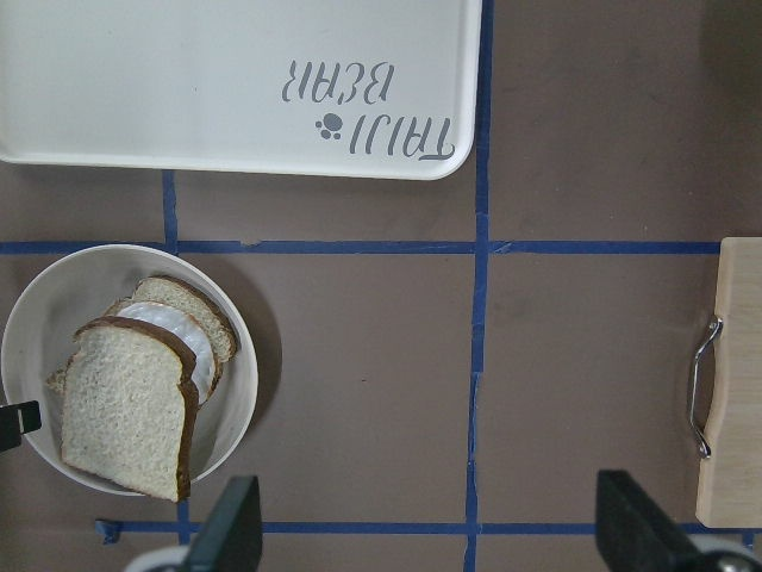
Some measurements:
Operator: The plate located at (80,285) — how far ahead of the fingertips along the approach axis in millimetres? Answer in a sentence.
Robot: Moving straight along its axis, the tool tip reaches the level of the plate located at (80,285) after 275mm.
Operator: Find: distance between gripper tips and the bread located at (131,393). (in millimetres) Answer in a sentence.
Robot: Right now, the bread located at (131,393) is 318mm from the gripper tips.
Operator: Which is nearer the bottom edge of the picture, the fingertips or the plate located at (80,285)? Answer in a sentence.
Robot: The fingertips are nearer the bottom of the picture than the plate located at (80,285).
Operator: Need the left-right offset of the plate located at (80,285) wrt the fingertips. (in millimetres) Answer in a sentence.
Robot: Measured sideways from the fingers, the position of the plate located at (80,285) is 249mm to the left.
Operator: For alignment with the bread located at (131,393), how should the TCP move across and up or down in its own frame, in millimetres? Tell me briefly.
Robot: You'd move 198mm to the left and 49mm down.
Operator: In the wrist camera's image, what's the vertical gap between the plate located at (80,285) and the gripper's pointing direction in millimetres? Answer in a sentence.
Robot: Measured in the wrist cam image, the plate located at (80,285)'s vertical distance from the end effector's aim line is 28mm up.
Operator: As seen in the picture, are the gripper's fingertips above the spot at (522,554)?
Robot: Yes.
